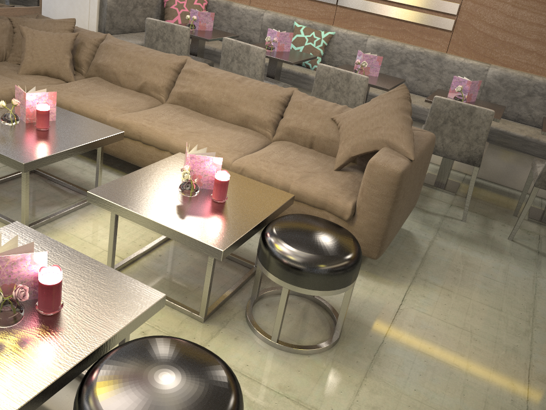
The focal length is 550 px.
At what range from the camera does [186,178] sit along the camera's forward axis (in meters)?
2.31

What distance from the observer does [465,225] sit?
365 centimetres

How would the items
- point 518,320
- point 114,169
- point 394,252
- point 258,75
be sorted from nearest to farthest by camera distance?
point 518,320 < point 394,252 < point 114,169 < point 258,75

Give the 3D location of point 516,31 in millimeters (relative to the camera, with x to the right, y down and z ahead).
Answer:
(1996, -1421, 4479)

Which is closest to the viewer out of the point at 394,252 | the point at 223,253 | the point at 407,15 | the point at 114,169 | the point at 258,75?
the point at 223,253

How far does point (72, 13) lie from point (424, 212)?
3.47m

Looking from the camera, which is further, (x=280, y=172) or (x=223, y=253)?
(x=280, y=172)

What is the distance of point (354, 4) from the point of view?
16.2 feet

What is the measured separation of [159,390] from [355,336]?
123cm

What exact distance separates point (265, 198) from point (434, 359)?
986 mm

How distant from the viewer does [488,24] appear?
455 centimetres

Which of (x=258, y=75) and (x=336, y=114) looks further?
(x=258, y=75)

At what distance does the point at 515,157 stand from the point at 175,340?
3.65 metres

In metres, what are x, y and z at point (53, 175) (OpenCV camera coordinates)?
(-1.29, -0.17, 3.23)

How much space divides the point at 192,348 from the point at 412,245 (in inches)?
79.8

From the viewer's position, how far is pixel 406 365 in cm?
231

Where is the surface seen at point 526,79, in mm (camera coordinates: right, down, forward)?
(2033, -1006, 4412)

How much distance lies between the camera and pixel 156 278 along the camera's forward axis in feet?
8.25

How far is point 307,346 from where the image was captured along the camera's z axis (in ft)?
7.40

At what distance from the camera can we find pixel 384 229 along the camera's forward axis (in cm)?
268

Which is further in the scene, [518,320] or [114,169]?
[114,169]

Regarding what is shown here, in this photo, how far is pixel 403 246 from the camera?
10.6 ft

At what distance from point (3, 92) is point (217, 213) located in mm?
1810
